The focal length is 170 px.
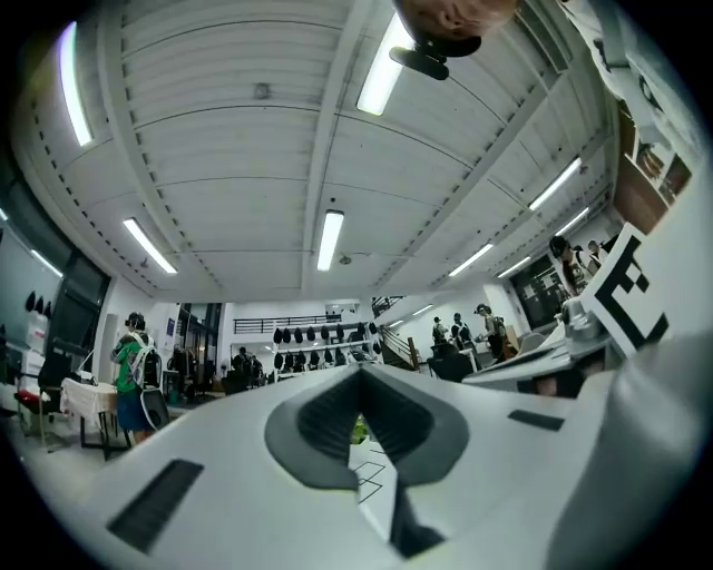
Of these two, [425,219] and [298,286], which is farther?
[298,286]

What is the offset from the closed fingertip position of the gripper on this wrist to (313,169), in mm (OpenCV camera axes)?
(-427, -1125, 1262)

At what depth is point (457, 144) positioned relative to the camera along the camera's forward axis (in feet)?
4.516

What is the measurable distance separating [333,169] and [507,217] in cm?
337.4

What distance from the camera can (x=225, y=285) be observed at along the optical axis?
3014mm

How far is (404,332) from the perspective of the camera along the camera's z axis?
5.867m

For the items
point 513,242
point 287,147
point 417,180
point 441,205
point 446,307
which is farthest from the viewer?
point 446,307

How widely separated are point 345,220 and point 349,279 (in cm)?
177.8

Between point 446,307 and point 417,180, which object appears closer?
point 417,180

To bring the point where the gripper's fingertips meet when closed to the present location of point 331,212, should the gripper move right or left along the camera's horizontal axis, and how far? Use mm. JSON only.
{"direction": "left", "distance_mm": 290}

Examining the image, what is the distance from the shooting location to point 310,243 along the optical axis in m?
2.277

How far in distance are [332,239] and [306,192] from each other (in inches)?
25.17

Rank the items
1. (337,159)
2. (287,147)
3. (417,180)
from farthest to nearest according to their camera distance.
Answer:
(417,180) > (337,159) > (287,147)

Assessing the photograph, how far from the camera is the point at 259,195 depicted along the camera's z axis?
160.0 centimetres

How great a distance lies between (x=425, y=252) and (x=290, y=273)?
2.718m

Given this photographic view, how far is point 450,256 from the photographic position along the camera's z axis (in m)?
3.586

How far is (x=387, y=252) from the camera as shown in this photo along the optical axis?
10.144ft

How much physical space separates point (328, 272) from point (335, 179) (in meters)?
1.970

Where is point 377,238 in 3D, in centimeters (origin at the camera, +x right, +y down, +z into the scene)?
(30.8, -74.4, 270.7)

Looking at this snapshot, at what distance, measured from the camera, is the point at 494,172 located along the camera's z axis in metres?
1.686

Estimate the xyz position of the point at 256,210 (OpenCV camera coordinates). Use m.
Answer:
(-1.237, -0.890, 1.775)

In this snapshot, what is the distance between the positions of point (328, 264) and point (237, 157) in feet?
5.758

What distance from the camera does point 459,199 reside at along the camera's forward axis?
1.987 metres

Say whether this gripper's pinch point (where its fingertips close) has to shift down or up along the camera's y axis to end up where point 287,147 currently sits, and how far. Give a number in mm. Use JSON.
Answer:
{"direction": "up", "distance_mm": 1320}

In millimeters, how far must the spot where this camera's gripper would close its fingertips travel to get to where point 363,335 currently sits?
3325

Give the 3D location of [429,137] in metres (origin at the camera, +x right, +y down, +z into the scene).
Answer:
(0.727, -1.503, 1.321)

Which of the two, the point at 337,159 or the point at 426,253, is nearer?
the point at 337,159
